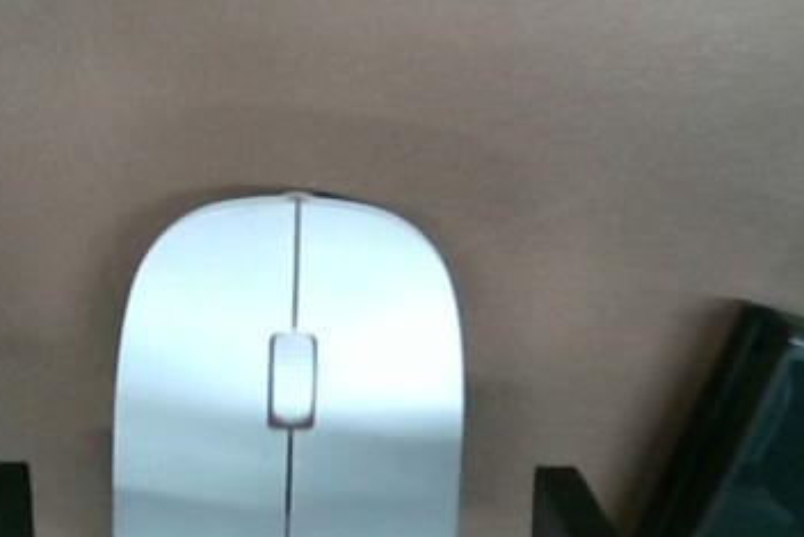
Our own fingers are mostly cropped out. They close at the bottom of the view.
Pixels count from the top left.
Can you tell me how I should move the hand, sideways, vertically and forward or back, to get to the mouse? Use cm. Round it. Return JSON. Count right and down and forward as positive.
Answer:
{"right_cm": 0, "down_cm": -3, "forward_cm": -3}
